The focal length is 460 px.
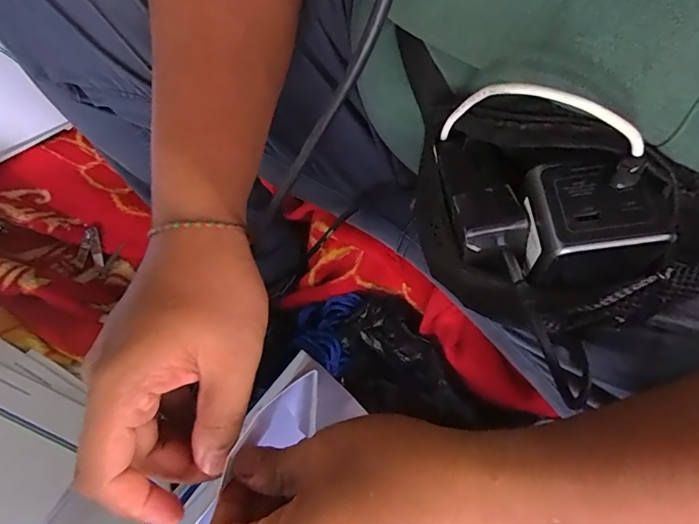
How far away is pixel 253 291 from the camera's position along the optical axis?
9.60 inches

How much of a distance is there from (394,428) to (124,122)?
1.129 ft

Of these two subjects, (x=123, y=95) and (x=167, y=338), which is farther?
(x=123, y=95)

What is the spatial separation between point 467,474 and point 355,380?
380 mm

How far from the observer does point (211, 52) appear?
25.8cm

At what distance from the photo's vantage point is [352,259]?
0.560 m

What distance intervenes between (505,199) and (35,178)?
68.6cm

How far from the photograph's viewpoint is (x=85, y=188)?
2.216 ft

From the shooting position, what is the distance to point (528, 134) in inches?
8.68

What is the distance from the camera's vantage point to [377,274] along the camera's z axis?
0.547 m

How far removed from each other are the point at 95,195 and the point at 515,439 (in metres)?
0.678

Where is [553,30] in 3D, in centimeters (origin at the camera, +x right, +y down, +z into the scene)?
(8.7, -9.8, 19.5)

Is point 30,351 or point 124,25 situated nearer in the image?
point 124,25

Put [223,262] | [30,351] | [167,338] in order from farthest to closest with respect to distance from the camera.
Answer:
[30,351] > [223,262] > [167,338]

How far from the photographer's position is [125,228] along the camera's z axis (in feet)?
2.146

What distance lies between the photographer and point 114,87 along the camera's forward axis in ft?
1.141

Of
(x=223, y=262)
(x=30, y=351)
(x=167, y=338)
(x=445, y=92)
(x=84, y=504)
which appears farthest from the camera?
(x=30, y=351)

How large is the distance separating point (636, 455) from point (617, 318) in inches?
5.04

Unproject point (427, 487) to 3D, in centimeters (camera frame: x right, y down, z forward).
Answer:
(3.1, 8.9, 18.0)

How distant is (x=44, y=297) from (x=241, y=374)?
47.8 cm

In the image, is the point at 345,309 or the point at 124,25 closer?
the point at 124,25

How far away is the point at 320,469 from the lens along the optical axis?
204mm

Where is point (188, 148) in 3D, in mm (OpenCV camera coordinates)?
(-87, -61, 246)
